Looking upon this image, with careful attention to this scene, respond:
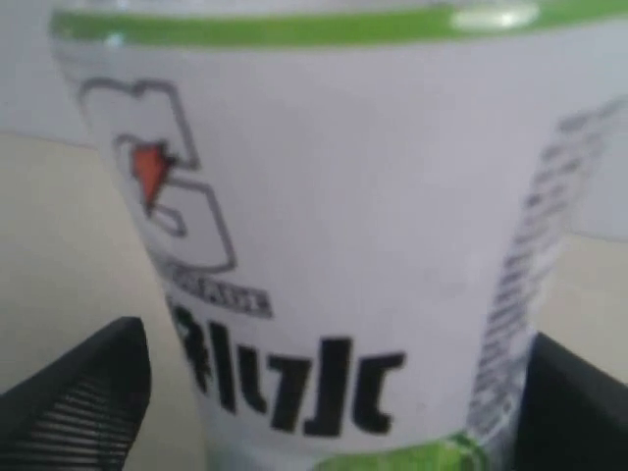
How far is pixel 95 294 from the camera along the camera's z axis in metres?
0.262

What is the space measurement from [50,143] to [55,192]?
0.412 ft

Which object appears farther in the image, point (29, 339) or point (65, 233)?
point (65, 233)

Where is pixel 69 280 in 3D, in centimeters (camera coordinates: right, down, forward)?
(-13.8, 3.6, 27.7)

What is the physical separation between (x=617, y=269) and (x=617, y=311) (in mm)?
35

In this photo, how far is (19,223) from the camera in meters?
0.343

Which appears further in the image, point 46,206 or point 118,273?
point 46,206

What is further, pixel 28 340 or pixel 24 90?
pixel 24 90

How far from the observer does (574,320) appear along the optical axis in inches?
8.56

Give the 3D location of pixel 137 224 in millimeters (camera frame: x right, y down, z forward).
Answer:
(-119, 5, 331)

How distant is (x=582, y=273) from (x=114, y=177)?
34.5 centimetres

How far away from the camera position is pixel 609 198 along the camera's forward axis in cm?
25.9

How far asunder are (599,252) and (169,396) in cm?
22.7

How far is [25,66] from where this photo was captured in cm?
43.1

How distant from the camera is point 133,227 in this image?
1.077 ft

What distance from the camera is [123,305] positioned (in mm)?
253

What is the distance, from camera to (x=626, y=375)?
0.618 ft
